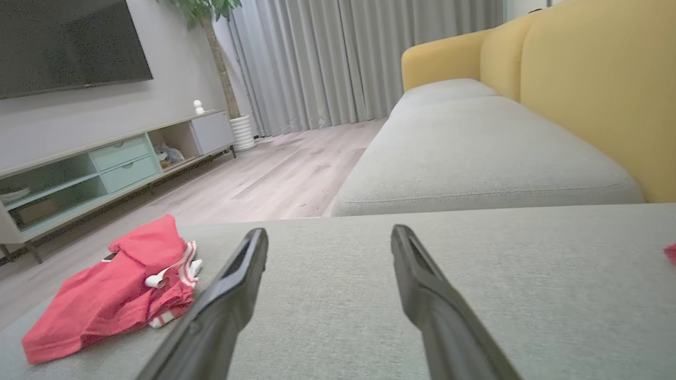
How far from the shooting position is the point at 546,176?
542 mm

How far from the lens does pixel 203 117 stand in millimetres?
2717

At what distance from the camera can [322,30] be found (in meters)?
3.486

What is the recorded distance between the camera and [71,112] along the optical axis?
201.9cm

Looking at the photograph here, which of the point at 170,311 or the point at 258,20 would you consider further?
the point at 258,20

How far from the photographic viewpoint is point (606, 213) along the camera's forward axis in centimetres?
35.1

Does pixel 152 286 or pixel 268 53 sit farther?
pixel 268 53

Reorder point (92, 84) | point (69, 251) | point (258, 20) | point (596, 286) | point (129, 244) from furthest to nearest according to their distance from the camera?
point (258, 20) → point (92, 84) → point (69, 251) → point (129, 244) → point (596, 286)

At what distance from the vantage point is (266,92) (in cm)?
390.3

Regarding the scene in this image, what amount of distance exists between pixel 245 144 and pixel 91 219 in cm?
164.5

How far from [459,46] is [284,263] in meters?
2.610

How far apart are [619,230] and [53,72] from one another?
2.706m

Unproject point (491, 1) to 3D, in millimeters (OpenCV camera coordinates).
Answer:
(1449, -1781, 3038)

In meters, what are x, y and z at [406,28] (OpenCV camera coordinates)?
(0.700, -1.654, 3.293)

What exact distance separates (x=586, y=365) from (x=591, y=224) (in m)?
0.202

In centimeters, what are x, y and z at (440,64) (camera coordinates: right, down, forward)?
(81.8, -99.9, 255.8)

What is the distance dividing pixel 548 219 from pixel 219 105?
3580 mm

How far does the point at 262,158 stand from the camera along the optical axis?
288.5 cm

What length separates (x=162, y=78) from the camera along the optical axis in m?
2.755

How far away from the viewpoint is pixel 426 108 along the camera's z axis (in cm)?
134.8

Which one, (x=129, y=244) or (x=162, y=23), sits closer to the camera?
(x=129, y=244)

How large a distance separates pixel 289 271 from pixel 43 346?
0.262 metres

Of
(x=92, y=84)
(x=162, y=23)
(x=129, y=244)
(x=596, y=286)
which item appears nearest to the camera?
(x=596, y=286)
